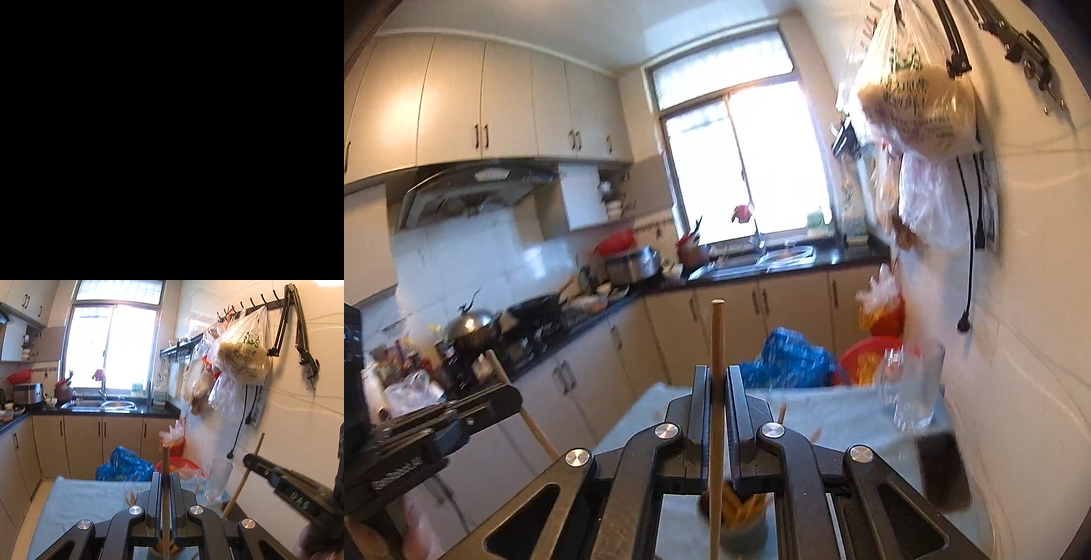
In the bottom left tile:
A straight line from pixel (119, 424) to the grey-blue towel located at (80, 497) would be three feet long.
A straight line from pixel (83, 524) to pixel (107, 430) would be five feet long.
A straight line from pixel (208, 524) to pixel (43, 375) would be seven feet long.
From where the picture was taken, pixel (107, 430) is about five feet away.
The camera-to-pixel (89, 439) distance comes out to five feet.
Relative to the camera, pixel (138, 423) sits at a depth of five feet.
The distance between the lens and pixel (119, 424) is five feet.
